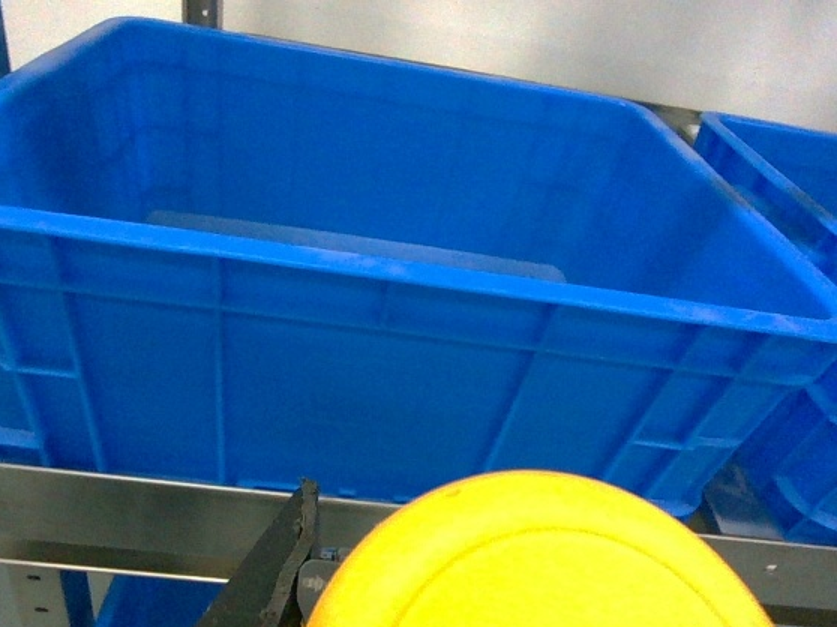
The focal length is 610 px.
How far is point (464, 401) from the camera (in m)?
0.282
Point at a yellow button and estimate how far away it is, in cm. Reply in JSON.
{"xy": [537, 615], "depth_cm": 6.7}
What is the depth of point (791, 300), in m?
0.297
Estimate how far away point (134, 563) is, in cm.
35.7
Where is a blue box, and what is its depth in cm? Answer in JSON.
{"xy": [329, 263], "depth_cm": 22.6}
